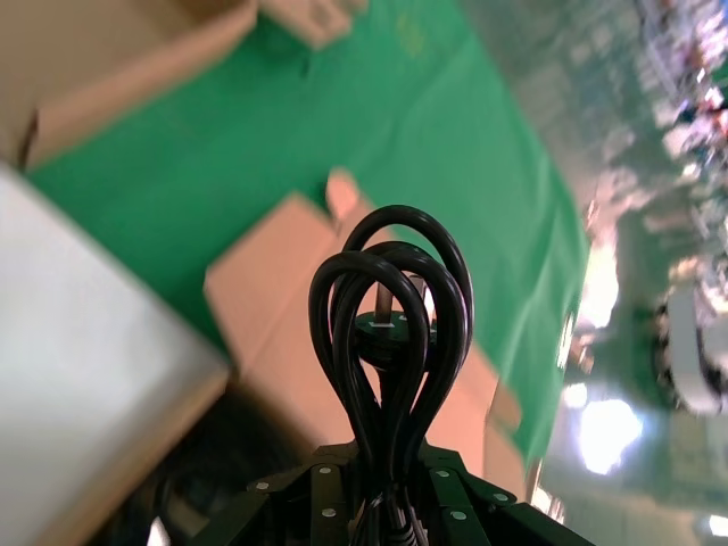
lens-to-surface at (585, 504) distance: 2.15 metres.
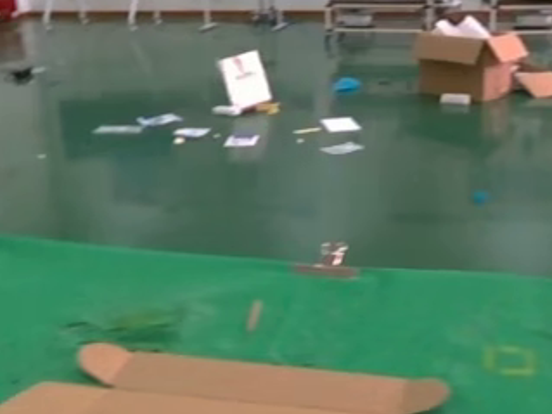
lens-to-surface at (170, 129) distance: 4.02 metres.
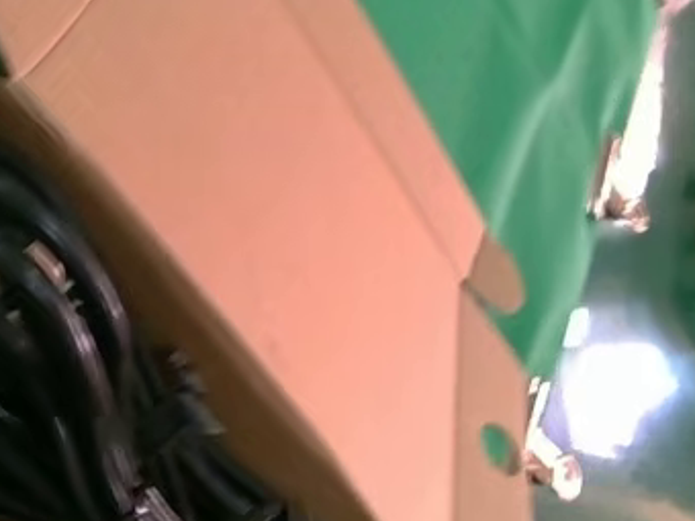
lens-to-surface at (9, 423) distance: 0.18 metres.
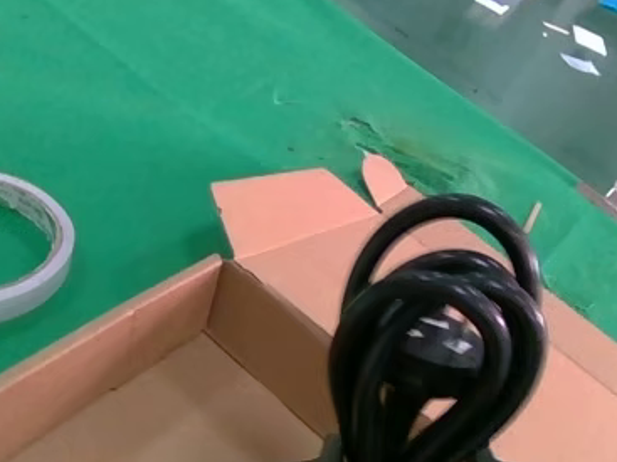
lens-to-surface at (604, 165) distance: 2.43 metres.
